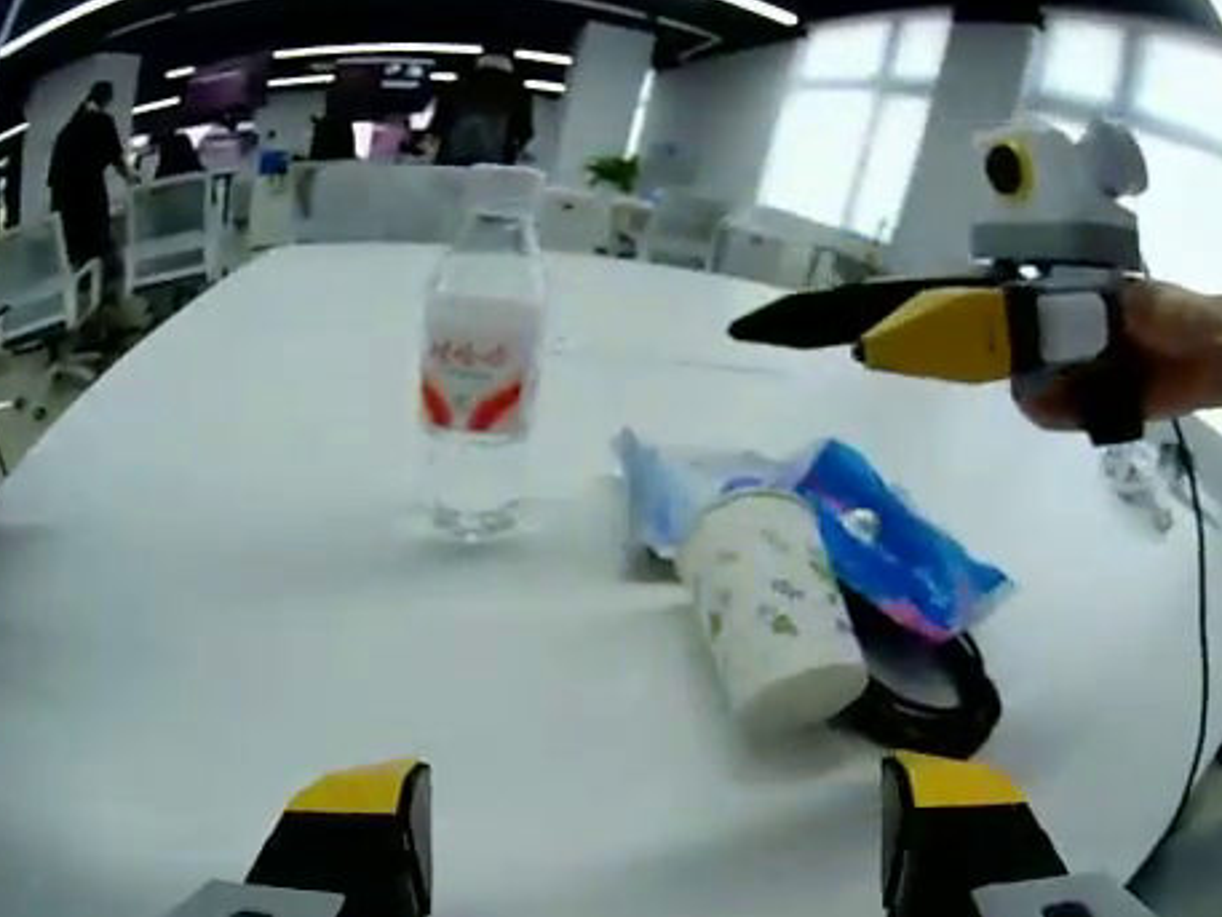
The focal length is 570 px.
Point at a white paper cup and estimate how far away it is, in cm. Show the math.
Location: (752, 560)
Endpoints: (704, 635), (837, 588)
Span in pixels = sqrt((837 - 704)**2 + (635 - 588)**2) = 141 px
Physical span ~ 5.4 cm
Depth = focal length * physical span / span in pixels = 570 * 5.4 / 141 = 21.8 cm
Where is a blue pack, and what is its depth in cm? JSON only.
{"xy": [889, 554], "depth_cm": 27.9}
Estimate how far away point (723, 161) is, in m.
4.33
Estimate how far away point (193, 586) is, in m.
0.21
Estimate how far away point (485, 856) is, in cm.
15.3
